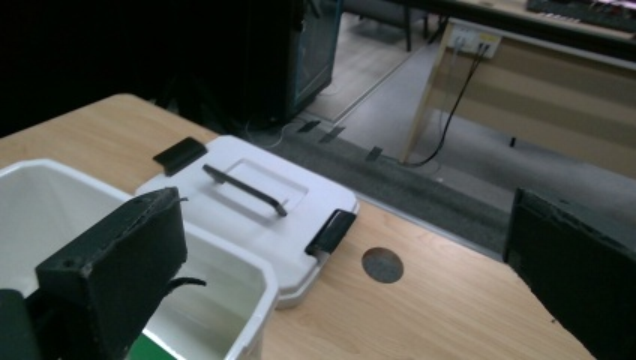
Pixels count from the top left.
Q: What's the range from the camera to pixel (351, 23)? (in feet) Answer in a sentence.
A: From the lens, pixel (351, 23) is about 11.0 ft away.
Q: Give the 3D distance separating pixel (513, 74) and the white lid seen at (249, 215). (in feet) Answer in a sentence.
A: The actual distance between pixel (513, 74) and the white lid seen at (249, 215) is close to 4.0 ft.
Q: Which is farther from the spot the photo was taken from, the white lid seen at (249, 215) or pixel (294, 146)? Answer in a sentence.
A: Of the white lid seen at (249, 215) and pixel (294, 146), the one farther from the camera is pixel (294, 146).
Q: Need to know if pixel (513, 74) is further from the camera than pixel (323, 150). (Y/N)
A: N.
